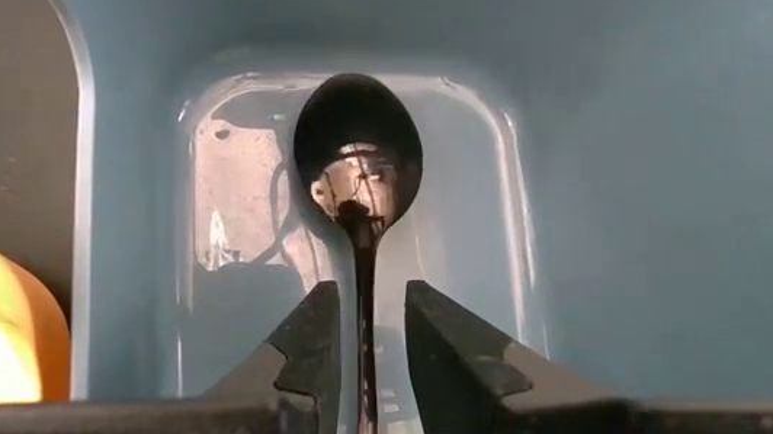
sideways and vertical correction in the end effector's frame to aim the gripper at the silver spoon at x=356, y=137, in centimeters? 0.1 cm to the left, 3.4 cm up
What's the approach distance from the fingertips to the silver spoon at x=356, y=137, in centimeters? 3.6 cm
